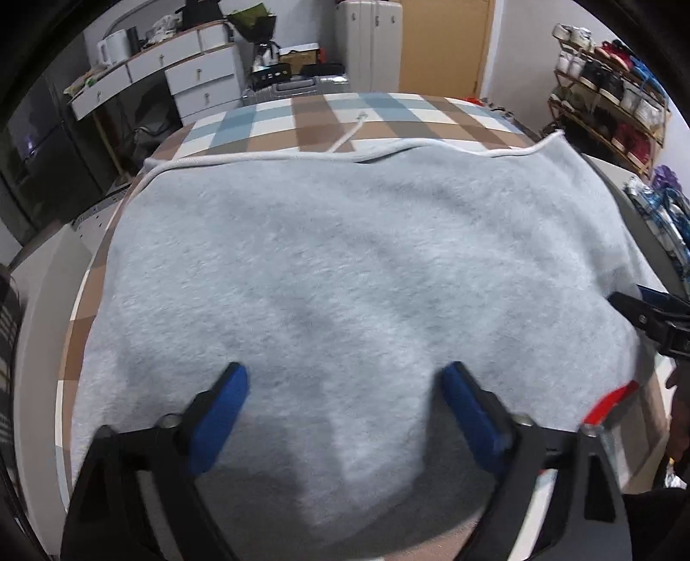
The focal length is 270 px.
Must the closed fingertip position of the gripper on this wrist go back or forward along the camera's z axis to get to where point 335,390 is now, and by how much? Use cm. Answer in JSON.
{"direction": "back", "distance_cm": 3.3}

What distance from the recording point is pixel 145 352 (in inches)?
3.87

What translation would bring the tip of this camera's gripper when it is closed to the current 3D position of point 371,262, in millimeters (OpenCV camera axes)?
(13, -51, 1)

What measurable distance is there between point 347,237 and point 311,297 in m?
0.042

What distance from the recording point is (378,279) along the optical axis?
0.412 feet

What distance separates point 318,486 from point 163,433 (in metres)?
0.056

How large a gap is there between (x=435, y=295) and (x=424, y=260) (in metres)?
0.021

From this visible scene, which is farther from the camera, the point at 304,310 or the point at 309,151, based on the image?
the point at 309,151

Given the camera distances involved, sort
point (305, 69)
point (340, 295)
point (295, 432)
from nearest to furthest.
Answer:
point (295, 432), point (340, 295), point (305, 69)

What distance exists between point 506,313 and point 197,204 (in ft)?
0.662

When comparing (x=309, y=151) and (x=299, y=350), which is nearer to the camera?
(x=299, y=350)

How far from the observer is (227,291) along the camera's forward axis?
0.119 meters

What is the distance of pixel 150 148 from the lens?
91.2cm

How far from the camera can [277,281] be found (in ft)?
0.402

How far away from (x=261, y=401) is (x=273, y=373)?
0.013 meters

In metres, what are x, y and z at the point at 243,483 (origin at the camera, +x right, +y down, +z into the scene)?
(-0.038, 0.070, 0.076)

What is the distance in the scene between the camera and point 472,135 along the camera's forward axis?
25.9 cm

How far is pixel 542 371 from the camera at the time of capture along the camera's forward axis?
0.329 feet

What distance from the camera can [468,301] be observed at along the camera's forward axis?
121 mm

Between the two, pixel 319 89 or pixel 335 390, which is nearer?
pixel 335 390

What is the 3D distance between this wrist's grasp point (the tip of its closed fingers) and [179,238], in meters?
0.125

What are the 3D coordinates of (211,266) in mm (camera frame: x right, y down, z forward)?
(-71, -16, 128)

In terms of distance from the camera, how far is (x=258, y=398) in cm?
9.5

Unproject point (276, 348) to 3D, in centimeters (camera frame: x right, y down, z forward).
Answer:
(-2.8, 2.1, 10.6)

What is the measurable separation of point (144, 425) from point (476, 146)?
14.22 inches

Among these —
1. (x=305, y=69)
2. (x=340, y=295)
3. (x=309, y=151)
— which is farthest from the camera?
(x=305, y=69)

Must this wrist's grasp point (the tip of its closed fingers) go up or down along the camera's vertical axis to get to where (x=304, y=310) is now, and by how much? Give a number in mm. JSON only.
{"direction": "up", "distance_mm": 29}
